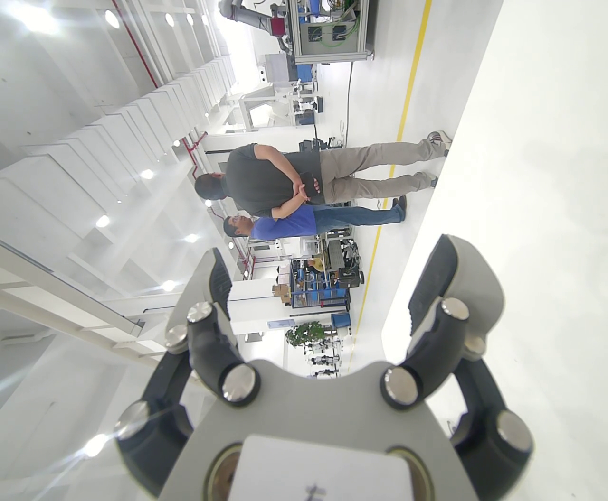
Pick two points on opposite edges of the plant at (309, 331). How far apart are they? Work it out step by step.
Real size: about 108.4 cm
Opposite edges: (286, 339), (323, 328)
Size in pixels = sqrt((323 - 286)^2 + (339 - 328)^2) = 39 px
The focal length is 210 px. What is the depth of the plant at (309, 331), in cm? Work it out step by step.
Depth = focal length * real size / size in pixels = 210 * 108.4 / 39 = 583.7 cm
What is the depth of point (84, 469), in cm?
303.3
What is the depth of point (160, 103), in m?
3.018
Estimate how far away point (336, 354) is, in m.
6.385
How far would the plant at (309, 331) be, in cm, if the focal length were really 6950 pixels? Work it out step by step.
Depth = focal length * real size / size in pixels = 6950 * 108.4 / 39 = 19317.4 cm
